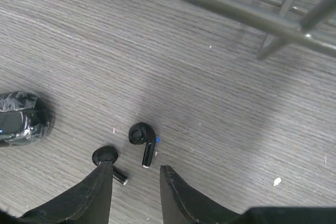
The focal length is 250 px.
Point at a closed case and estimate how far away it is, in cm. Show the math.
Pixel: (4, 120)
Edge pixels: (3, 93), (10, 145)
Apparent size = √((10 - 3)² + (145 - 93)²) = 52 px
Real size ≈ 3.7 cm
Distance = focal length × real size / apparent size = 250 × 3.7 / 52 = 17.8 cm
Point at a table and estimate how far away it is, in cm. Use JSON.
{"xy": [234, 117], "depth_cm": 15.8}
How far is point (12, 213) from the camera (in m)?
0.211
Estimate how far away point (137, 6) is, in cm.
16.2
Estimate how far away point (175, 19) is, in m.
0.158
